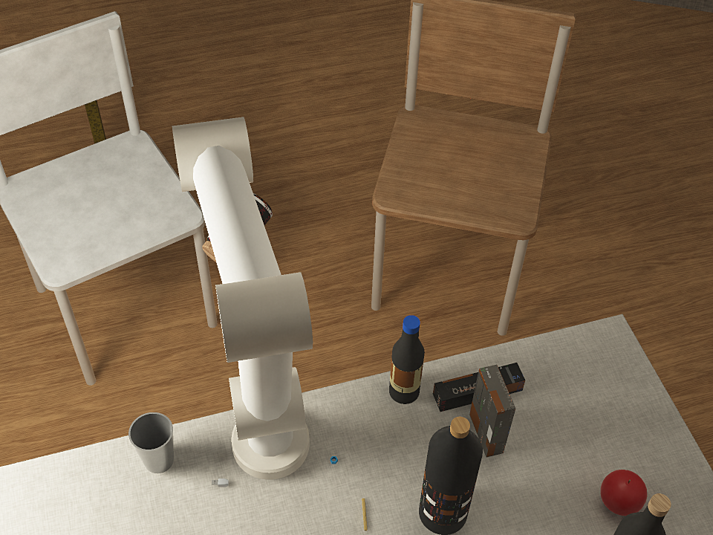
| depth reading for the bottle at column 407, row 363 (meters) | 1.8 |
| sensor-to-box at column 492, row 410 distance (meters) | 1.8 |
| dist the box at column 492, row 410 to the bottle at column 407, row 363 (meters) | 0.2 |
| camera distance the point at column 54, row 258 minus the cup at column 151, row 438 (meters) | 0.6 |
